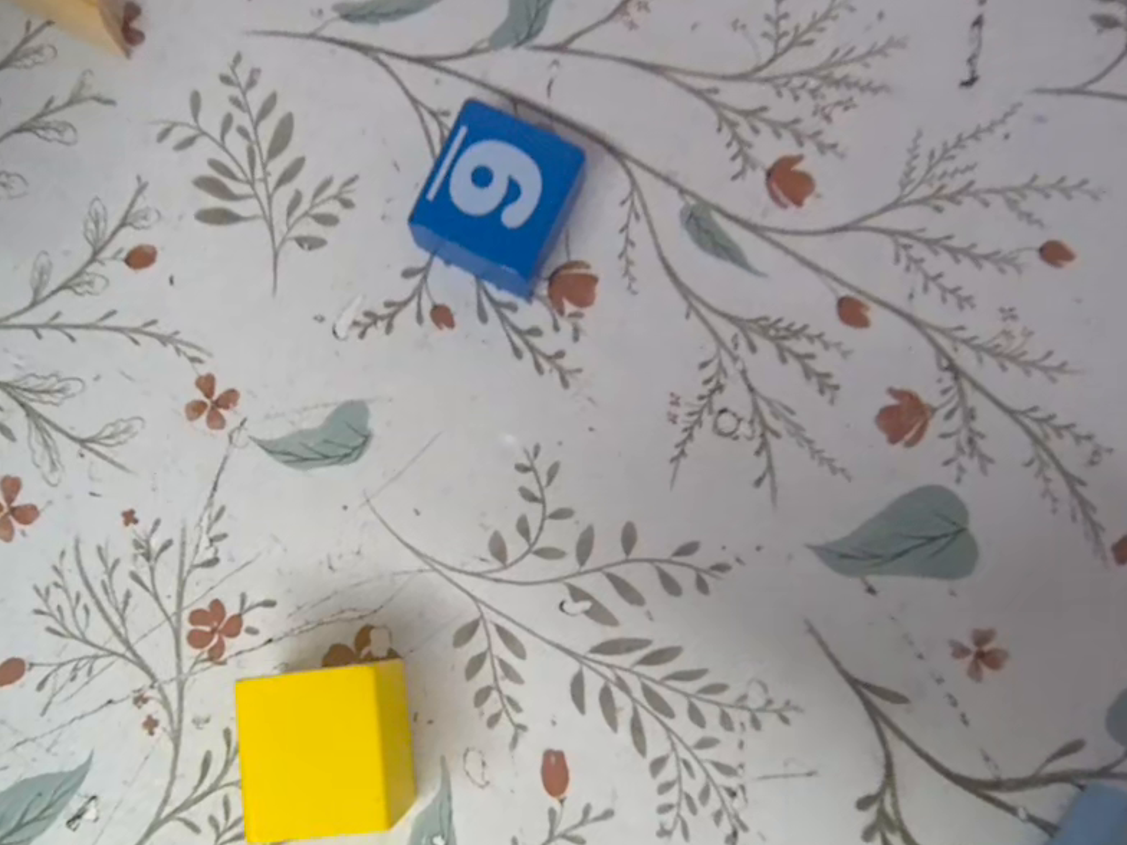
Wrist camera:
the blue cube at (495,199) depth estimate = 21.0 centimeters
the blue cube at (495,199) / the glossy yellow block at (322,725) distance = 11.1 centimeters
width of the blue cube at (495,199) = 3.1 centimeters
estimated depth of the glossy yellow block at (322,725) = 18.8 centimeters
